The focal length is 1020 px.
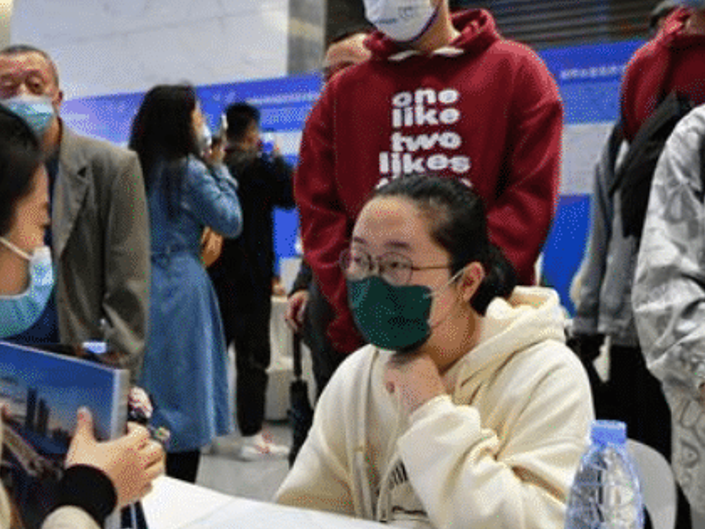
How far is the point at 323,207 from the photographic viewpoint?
2.50 m

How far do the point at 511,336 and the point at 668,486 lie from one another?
33cm

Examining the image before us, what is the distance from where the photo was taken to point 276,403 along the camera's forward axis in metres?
5.67

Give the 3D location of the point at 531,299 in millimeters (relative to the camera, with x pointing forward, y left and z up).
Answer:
(1745, -304, -60)

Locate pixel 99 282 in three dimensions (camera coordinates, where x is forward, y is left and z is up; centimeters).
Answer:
(277, 69, -5)

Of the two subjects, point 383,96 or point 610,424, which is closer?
point 610,424

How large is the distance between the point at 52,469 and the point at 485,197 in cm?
131

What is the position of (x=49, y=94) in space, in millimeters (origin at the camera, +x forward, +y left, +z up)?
(2774, 822, 460)

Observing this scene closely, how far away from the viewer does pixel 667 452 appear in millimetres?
2209

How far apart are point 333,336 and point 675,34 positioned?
1.02 meters

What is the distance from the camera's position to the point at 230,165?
15.3ft

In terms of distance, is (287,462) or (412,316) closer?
(412,316)

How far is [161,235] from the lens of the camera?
11.0 feet

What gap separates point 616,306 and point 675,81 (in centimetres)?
52

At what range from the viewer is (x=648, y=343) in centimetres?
173

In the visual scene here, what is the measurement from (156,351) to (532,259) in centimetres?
151

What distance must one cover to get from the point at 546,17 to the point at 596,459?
15.7 feet

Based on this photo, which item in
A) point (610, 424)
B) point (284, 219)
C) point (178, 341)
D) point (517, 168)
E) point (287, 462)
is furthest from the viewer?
point (284, 219)

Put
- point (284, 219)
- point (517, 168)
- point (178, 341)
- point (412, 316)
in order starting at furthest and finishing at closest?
point (284, 219), point (178, 341), point (517, 168), point (412, 316)

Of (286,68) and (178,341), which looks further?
(286,68)

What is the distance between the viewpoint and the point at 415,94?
92.2 inches

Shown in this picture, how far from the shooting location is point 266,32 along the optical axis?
6.33m

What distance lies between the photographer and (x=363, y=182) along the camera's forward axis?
2.40m
